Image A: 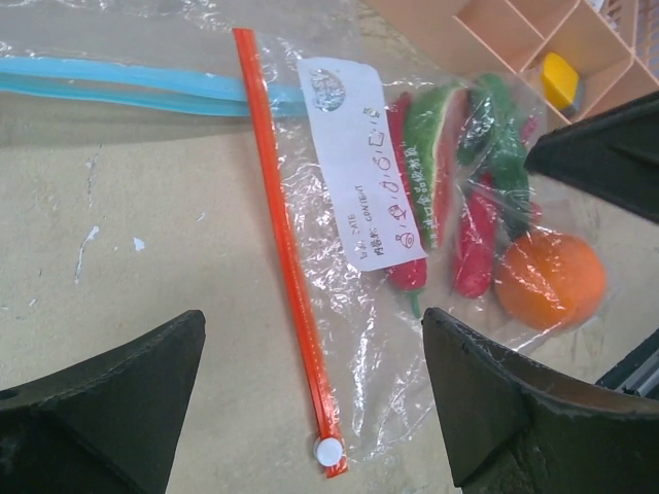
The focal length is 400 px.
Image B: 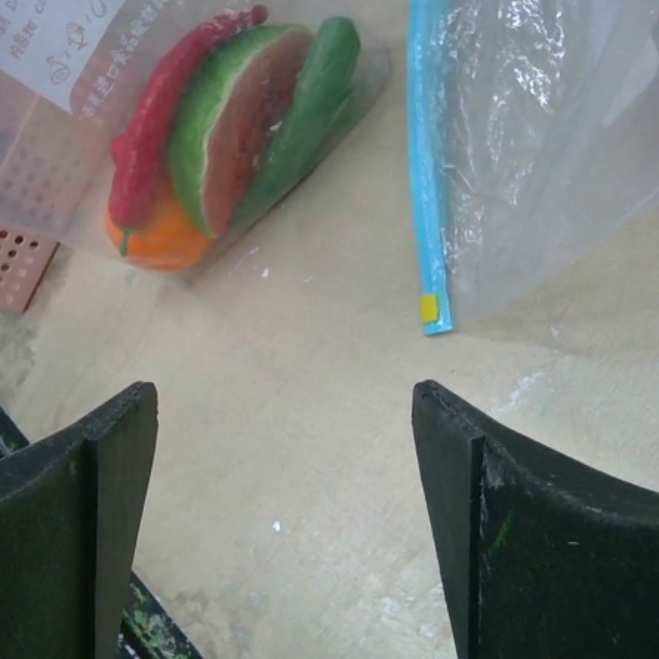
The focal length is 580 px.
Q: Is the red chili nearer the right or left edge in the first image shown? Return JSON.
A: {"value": "right"}
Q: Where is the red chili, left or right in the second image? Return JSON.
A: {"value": "left"}
